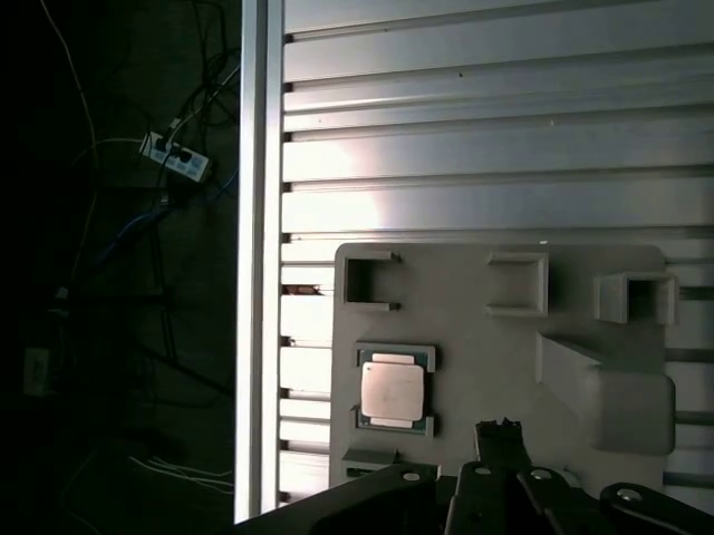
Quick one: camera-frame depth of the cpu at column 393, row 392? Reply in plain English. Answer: Estimated at 295 millimetres.
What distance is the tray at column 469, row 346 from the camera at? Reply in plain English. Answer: The tray at column 469, row 346 sits about 295 millimetres away.
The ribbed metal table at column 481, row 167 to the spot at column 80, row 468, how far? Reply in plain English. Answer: Straight line: 1452 millimetres.
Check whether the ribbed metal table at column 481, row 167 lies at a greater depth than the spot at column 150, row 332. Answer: no
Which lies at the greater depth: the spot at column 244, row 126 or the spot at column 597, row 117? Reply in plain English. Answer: The spot at column 244, row 126 sits farther back.
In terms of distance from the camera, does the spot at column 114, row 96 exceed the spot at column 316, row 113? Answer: yes
